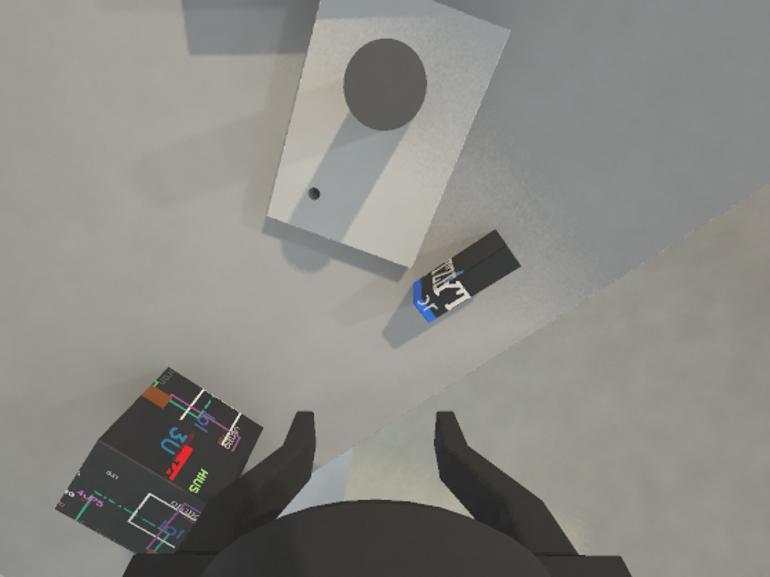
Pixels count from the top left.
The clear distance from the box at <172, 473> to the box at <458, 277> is 16.4 cm.
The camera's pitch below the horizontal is 67°.
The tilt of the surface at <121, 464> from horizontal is 1°.
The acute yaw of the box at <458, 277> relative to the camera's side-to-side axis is 37°.
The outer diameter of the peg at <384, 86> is 3.0 cm.
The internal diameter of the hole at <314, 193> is 0.7 cm.
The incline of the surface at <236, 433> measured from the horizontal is 90°.
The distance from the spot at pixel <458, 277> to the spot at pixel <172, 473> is 20.6 cm.
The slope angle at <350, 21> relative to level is 0°.
